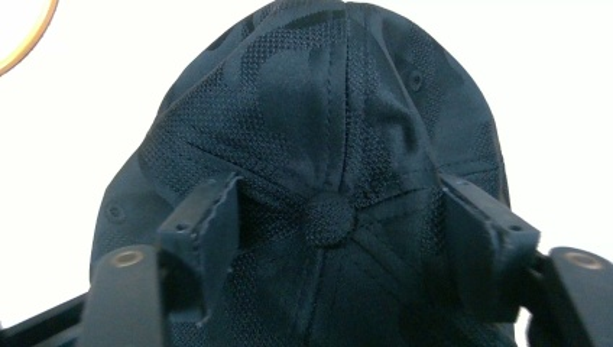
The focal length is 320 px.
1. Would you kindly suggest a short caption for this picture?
A dark fabric cap between the fingers of a gripper, against a white background.
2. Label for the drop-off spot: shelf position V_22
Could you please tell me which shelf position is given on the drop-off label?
Shelf position V_22
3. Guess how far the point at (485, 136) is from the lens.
10.9 centimetres
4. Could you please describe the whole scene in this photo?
A dark baseball-style cap with mesh-textured fabric, stitched seams and a round button on top fills most of the view. Dark gripper fingers reach in from the lower left and right, on either side of the cap. The background is plain and bright white, with part of a curved, orange-yellow edge in the upper left corner.
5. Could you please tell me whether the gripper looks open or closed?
The gripper looks open, with its fingers spread apart.
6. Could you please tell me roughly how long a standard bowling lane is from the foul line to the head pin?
About 60 feet (18.3 metres)
